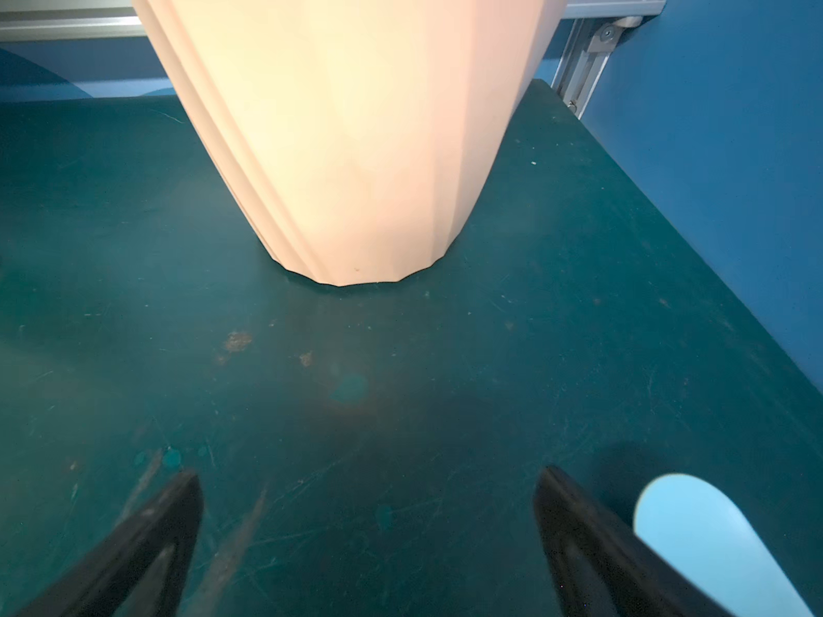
What's the approach-axis offset to the ribbed peach flowerpot @ (346, 134) from the fingertips, in centimetres? Roughly is fine.
8 cm.

